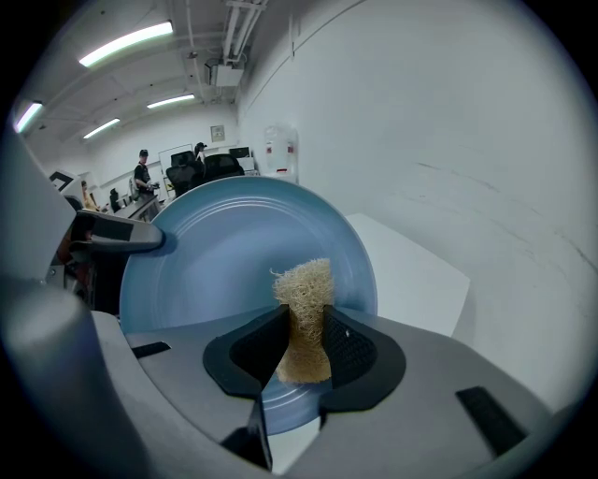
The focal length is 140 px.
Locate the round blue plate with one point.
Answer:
(234, 253)

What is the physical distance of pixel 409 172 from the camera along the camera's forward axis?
49.8 cm

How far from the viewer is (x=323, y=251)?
0.148 metres

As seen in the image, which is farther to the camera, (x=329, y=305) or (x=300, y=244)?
(x=300, y=244)

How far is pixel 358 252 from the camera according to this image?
0.476ft

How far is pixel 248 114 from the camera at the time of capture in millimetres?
2395

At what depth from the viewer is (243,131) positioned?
3043mm

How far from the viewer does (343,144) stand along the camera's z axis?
0.763m

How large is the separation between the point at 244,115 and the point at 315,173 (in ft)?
11.182

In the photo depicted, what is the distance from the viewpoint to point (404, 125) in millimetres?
437

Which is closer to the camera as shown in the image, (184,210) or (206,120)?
(184,210)

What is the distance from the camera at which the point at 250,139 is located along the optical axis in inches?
100.75

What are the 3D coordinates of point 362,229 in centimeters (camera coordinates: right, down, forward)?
(24.0, -3.6, 58.3)

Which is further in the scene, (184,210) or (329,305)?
(184,210)

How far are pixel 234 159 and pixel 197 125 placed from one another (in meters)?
4.367

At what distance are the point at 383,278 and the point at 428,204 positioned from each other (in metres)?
0.399

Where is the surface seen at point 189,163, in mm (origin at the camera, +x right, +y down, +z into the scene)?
(-1496, -960, 1385)

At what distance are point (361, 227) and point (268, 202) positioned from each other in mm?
527
